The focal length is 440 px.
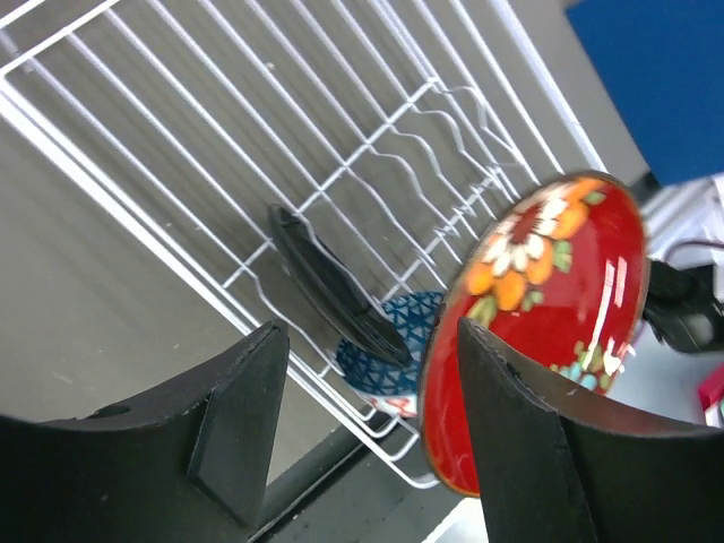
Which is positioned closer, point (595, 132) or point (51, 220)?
point (51, 220)

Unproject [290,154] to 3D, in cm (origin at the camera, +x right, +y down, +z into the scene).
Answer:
(-6.5, -9.9, 37.1)

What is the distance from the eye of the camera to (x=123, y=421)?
66mm

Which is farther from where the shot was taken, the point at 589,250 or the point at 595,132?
the point at 595,132

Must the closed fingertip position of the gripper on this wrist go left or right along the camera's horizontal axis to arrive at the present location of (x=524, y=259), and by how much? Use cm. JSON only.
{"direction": "right", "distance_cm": 6.6}

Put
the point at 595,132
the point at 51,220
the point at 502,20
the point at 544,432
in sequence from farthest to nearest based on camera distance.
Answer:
the point at 595,132, the point at 502,20, the point at 51,220, the point at 544,432

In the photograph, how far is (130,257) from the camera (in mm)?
322

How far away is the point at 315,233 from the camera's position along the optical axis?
38.5 centimetres

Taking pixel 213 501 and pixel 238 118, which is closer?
pixel 213 501

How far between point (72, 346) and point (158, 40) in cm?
23.1

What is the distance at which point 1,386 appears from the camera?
0.29m

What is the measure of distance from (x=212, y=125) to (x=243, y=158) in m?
0.03

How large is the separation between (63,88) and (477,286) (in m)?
0.31

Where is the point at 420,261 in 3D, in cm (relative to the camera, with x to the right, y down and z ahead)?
(5.1, -1.0, 43.4)

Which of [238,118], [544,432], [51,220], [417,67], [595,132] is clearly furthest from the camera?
[595,132]

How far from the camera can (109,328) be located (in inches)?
12.47

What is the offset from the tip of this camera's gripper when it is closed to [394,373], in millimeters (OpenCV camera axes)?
(17, 51, 154)

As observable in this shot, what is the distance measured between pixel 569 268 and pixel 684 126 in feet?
1.58

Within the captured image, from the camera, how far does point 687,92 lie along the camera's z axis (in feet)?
1.69

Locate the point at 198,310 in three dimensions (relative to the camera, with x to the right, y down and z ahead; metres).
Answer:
(-0.132, 0.030, 0.344)

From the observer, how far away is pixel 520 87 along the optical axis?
1.603 ft

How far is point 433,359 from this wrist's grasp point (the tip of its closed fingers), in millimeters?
32

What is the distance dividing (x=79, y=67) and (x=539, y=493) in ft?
1.22

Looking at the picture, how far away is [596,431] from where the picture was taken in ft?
0.18

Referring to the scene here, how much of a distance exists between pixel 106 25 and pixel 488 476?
371 millimetres

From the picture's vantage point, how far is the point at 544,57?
50.6 cm

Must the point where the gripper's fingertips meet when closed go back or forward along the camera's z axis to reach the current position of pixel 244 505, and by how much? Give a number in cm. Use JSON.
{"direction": "back", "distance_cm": 4.8}
